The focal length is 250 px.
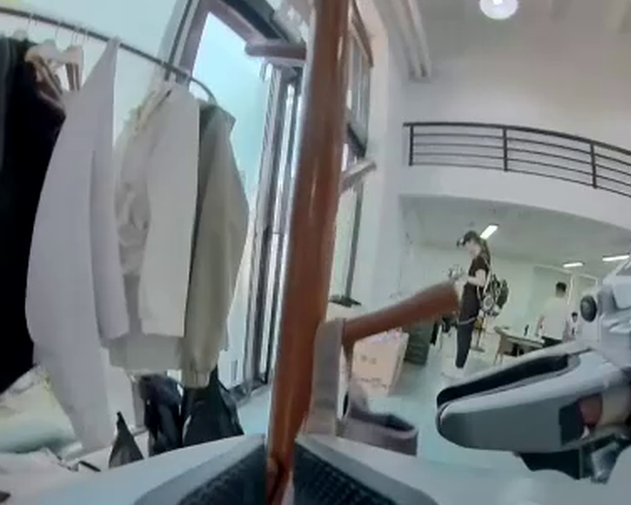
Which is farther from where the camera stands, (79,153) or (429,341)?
(429,341)

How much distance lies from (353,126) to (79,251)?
9.581 ft

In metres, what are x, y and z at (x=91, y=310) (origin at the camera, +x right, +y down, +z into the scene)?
(-0.349, 0.072, 0.299)

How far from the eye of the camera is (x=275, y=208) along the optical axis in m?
1.681

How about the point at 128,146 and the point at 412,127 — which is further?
the point at 412,127

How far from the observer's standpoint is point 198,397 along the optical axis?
23.25 inches

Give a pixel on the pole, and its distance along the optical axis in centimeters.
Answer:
(315, 189), 16.4 centimeters

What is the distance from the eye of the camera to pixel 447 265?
3987mm

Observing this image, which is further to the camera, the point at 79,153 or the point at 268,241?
the point at 268,241

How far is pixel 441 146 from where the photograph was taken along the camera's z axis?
143.29 inches

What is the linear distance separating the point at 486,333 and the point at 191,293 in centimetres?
462.7

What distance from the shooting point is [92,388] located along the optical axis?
0.271 meters

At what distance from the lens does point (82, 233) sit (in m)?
0.301

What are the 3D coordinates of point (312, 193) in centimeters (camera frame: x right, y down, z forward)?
(-0.2, -3.8, 16.4)

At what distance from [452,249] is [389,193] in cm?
164.0

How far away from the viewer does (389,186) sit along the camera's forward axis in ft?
10.624

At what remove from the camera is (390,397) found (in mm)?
1972

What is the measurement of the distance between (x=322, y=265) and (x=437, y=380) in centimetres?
297.4
